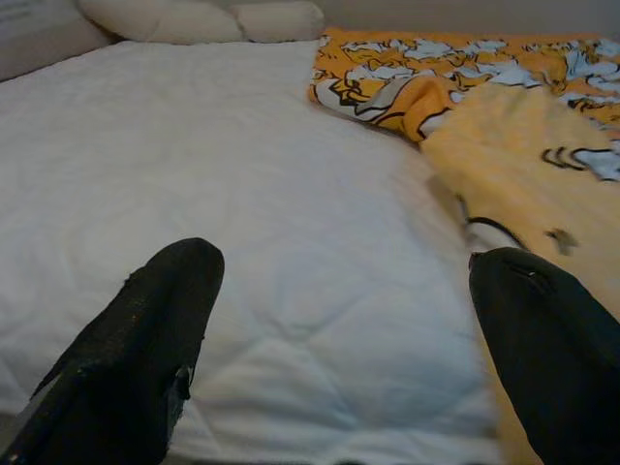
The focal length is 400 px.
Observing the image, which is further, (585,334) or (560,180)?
(560,180)

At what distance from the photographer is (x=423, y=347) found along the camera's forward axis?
309 mm

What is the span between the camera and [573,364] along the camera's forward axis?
0.210 feet

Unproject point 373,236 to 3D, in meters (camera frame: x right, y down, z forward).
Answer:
(0.062, 0.005, 0.402)

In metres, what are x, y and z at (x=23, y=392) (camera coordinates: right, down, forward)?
(-0.239, 0.133, 0.327)

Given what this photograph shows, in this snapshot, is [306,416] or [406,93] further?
[406,93]

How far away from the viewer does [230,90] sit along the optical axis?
810 millimetres

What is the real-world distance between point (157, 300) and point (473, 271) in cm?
7.2

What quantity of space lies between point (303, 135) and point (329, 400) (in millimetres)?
419

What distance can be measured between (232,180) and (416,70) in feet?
1.852

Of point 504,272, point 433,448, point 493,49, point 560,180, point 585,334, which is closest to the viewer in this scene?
point 585,334

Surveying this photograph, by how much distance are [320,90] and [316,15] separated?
0.651 m

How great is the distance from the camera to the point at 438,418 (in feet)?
0.974

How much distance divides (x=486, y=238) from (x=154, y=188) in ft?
1.254

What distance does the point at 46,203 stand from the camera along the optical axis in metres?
0.467

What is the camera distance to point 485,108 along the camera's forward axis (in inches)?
18.57

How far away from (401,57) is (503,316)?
3.272 feet

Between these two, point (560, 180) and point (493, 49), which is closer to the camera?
point (560, 180)

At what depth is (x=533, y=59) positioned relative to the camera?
90.4 cm

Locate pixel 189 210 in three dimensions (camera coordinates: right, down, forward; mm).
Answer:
(-140, -24, 449)

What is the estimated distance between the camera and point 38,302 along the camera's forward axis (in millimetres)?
358

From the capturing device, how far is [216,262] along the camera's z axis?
0.335ft

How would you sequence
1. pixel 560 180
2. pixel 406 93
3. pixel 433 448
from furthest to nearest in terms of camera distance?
pixel 406 93 → pixel 560 180 → pixel 433 448
